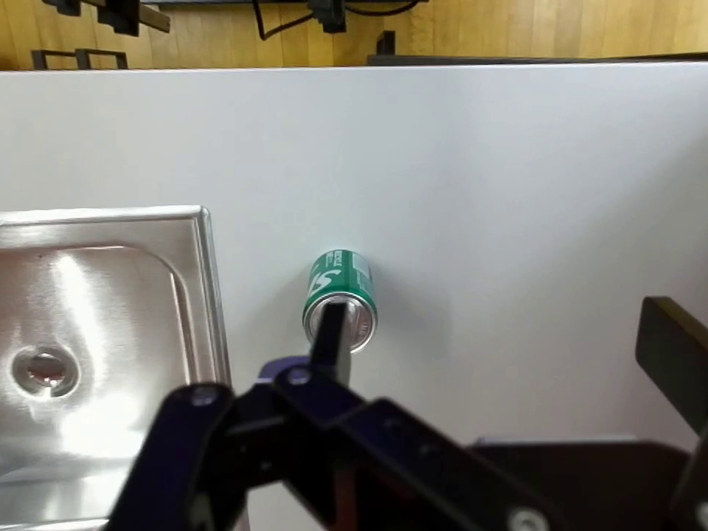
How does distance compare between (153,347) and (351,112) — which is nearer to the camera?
(351,112)

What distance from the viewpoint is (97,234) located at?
0.484 meters

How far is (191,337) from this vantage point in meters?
0.522

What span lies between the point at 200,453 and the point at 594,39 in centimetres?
175.2

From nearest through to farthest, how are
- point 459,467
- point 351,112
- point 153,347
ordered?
point 459,467
point 351,112
point 153,347

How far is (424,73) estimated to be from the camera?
0.447 metres

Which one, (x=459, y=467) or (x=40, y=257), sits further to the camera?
(x=40, y=257)

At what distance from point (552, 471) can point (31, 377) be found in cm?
56.7

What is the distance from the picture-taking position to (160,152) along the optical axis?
0.468m

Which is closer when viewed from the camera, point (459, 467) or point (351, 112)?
point (459, 467)

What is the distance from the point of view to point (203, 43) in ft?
5.062

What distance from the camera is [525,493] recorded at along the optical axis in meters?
0.073

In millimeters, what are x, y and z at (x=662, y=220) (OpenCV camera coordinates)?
(290, -42, 489)

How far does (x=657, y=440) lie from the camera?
1.874 ft

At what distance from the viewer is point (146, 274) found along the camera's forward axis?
0.502 m

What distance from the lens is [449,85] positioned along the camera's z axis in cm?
44.9

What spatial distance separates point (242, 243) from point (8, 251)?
0.195 m

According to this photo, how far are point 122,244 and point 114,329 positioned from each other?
3.38 inches

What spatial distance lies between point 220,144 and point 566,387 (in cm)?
41.1

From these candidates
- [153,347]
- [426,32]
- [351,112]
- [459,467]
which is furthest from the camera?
[426,32]

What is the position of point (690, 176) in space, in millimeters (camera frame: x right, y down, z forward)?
(308, -81, 475)

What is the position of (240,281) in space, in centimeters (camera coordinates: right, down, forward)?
(-10.4, 1.5, 50.6)
